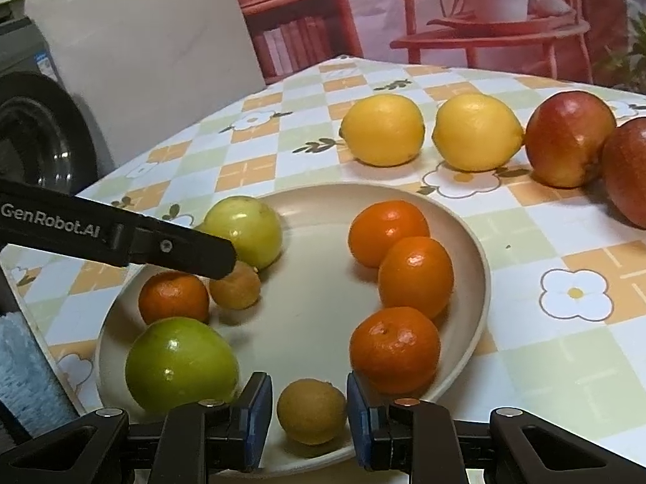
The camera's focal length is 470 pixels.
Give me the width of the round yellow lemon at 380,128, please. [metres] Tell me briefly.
About 0.064 m.
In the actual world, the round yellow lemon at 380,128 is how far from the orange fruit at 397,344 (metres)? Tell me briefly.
Around 0.203 m, point to point.
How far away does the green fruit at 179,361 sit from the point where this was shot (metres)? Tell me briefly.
That's 0.175 m.
